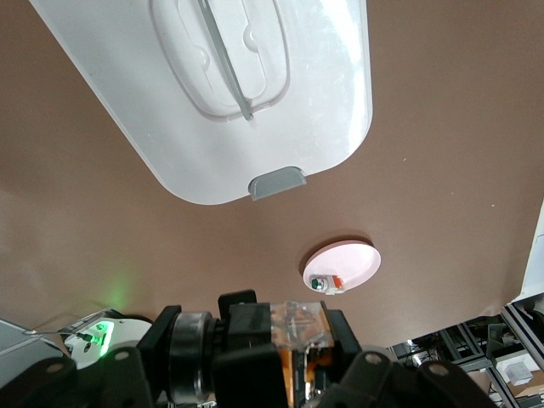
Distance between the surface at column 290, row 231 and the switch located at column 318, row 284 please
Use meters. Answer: Looks like 0.187 m.
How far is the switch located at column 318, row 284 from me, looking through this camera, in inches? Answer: Close to 30.4 in.
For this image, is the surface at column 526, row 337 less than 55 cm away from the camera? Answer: Nope.
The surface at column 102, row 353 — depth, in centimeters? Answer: It's 74.6 cm away.
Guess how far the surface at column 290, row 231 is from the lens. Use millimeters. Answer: 661 mm, roughly.
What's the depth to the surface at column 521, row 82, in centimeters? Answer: Maybe 51.0 cm.
